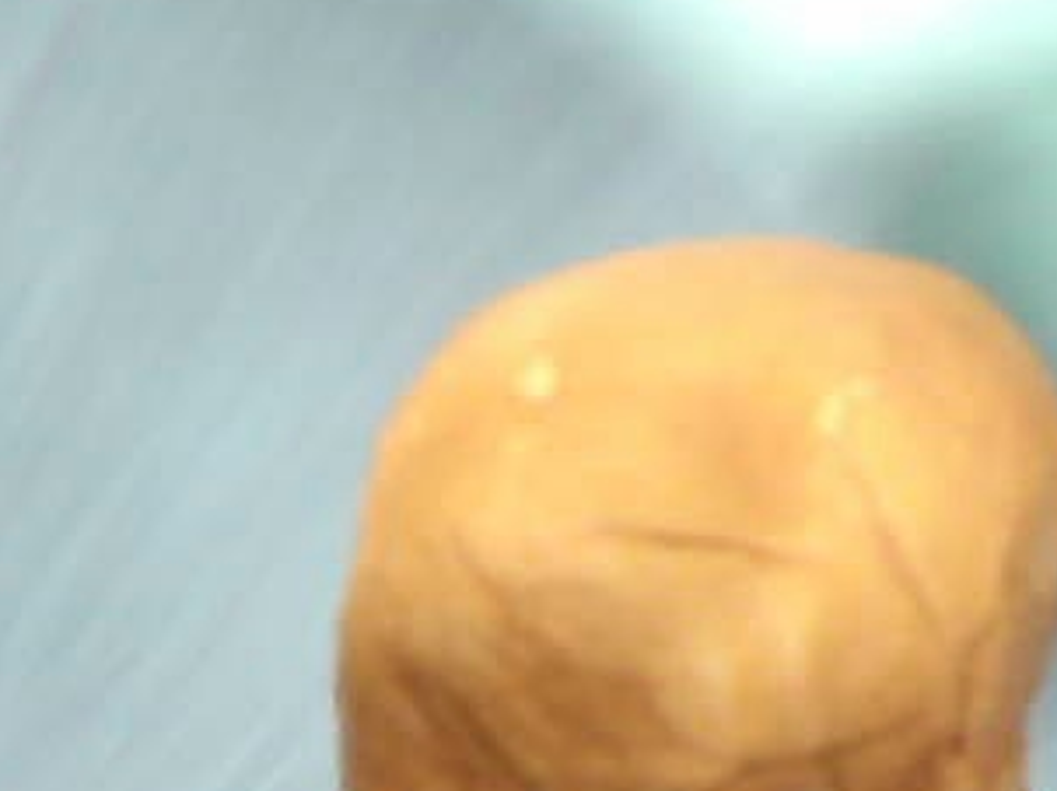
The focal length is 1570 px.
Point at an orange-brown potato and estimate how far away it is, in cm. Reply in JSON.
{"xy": [712, 582], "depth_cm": 8.1}
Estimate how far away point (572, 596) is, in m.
0.08
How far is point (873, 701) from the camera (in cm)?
8.2
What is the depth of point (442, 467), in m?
0.09
